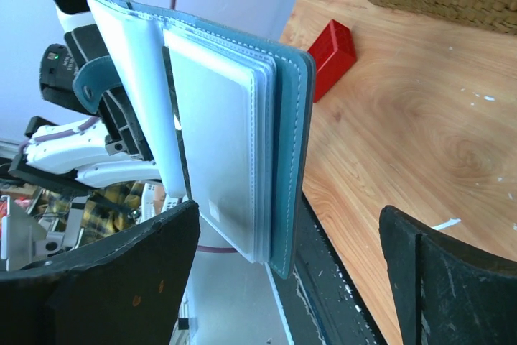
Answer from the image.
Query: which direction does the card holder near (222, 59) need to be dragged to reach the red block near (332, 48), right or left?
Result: Right.
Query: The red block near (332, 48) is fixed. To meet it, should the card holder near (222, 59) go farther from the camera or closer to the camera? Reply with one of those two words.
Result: Farther.
